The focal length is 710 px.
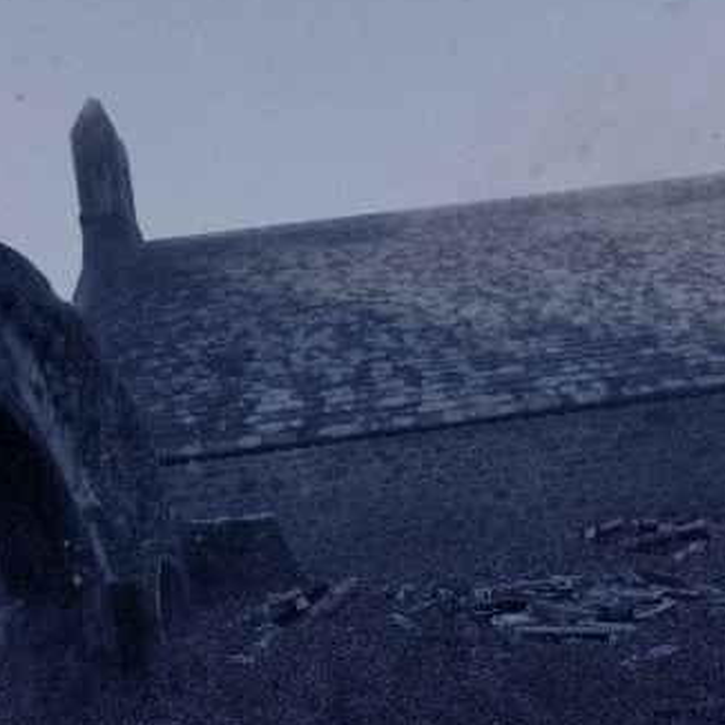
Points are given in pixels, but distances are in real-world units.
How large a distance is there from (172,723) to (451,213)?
17362 millimetres

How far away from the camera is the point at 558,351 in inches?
623

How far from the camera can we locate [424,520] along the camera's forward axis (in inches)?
552

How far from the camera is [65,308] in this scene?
7.43 m

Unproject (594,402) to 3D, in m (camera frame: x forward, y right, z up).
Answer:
(14.46, 4.54, -0.88)

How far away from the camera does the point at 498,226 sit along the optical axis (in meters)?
20.8

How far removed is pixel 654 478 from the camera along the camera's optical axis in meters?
14.6

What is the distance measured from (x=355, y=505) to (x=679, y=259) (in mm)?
10709

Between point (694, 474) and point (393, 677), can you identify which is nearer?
point (393, 677)

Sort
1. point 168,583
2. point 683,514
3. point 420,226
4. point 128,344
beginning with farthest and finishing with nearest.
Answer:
point 420,226, point 128,344, point 683,514, point 168,583

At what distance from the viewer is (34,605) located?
647cm

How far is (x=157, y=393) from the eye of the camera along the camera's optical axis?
15082 millimetres

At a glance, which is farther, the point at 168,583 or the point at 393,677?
the point at 168,583

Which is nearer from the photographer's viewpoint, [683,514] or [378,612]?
[378,612]

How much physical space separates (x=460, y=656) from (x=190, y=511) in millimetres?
7848

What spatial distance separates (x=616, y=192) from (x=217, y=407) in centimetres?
1387

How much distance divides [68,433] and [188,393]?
8193 millimetres

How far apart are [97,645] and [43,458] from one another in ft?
6.59

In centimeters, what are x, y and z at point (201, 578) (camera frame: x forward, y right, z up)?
(1100, -260, -351)

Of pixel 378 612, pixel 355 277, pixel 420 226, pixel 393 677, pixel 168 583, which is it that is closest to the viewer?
pixel 393 677

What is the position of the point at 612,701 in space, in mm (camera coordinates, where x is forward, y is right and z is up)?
(5386, 1946, -2656)

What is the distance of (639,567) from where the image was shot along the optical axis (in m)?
10.9

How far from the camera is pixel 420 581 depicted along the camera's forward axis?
11659 millimetres
